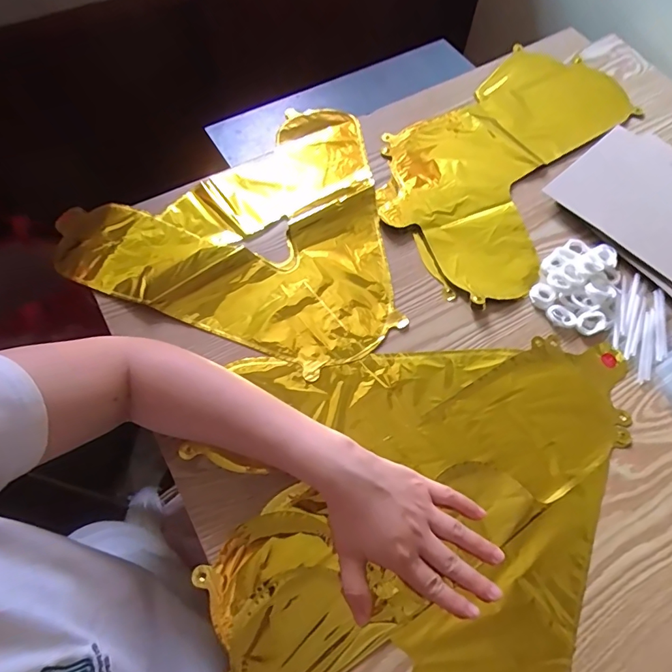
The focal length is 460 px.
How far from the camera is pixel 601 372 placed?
453 mm

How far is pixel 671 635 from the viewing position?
1.171ft

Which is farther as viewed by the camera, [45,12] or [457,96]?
[45,12]

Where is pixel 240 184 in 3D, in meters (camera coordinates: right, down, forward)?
(-0.116, -0.183, 0.555)

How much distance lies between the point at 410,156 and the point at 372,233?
0.437ft

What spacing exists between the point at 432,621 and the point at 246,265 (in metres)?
0.369

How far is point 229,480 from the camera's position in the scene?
39.7 cm

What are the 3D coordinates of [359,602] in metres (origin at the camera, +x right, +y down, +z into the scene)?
(0.018, 0.202, 0.347)

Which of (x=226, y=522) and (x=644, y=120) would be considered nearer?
(x=226, y=522)

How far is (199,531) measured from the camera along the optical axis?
380 millimetres

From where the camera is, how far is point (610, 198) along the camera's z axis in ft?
1.794

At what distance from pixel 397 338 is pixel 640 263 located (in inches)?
11.45

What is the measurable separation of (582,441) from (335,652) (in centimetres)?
27.7

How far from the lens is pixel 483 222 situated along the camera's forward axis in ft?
1.742

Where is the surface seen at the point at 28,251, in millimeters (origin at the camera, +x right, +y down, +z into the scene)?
(-646, -177, 960)

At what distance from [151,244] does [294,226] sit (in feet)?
0.525

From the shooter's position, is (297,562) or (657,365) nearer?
(297,562)

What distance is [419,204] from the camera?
1.741 ft

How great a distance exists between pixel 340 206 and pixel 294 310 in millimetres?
139

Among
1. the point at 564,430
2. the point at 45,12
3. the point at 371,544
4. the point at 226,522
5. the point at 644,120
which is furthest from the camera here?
the point at 45,12

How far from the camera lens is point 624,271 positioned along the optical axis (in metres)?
0.497

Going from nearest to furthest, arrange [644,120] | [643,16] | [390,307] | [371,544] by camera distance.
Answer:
[371,544] < [390,307] < [644,120] < [643,16]

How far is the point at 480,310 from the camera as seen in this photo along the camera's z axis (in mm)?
478
